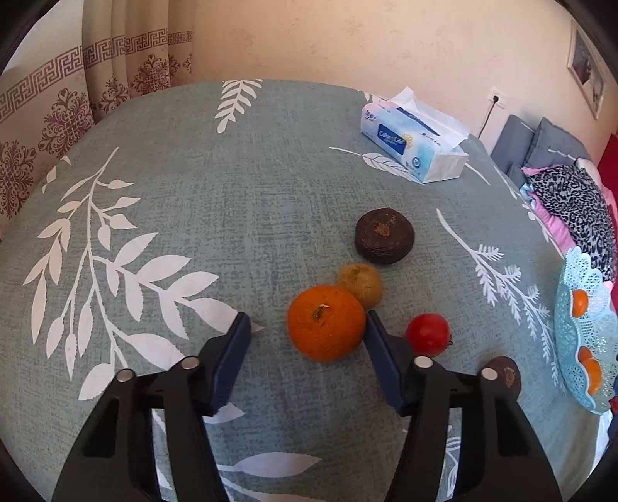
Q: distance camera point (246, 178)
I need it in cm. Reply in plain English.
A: About 19.1 cm.
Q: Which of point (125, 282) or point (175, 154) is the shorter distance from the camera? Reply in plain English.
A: The closer one is point (125, 282).
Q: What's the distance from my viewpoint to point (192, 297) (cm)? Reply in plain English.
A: 12.6 cm.
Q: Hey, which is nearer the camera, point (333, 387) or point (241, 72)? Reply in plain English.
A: It's point (333, 387).
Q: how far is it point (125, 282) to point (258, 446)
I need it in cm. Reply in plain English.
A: Somewhere around 12.6 cm.
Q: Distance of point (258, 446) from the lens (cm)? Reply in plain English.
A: Maybe 8.6 cm.
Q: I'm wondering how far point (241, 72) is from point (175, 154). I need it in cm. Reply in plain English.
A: Looks like 81.5 cm.
